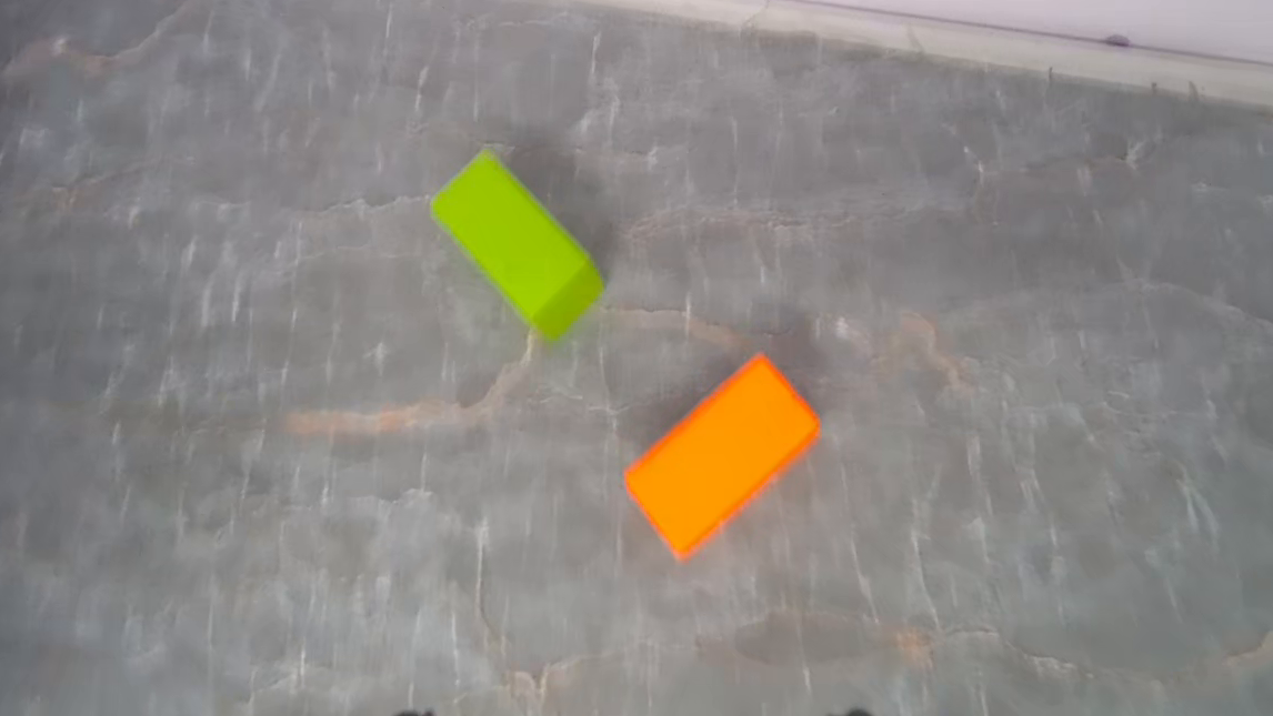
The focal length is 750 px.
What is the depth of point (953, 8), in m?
0.294
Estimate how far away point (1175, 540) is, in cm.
24.4
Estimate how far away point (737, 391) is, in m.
0.245
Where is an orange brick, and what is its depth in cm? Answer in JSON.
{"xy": [747, 432], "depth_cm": 24.2}
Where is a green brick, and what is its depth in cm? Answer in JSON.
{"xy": [495, 220], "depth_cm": 27.2}
